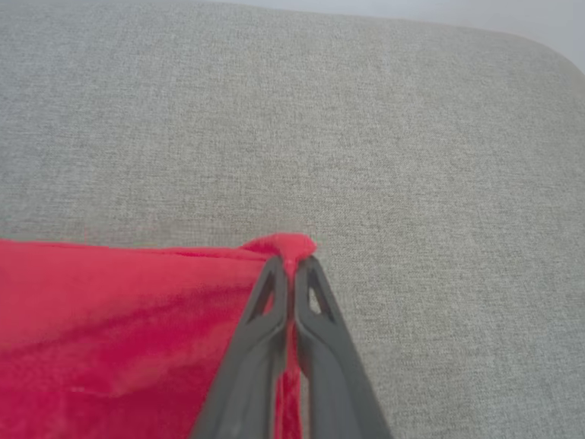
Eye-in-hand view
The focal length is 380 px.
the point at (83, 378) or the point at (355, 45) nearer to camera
point at (83, 378)

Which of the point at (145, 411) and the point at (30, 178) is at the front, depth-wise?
point at (145, 411)

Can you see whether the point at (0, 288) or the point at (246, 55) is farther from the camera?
point at (246, 55)

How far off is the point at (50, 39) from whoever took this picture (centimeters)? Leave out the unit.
22.9

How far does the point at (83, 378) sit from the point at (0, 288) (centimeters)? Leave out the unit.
4.6

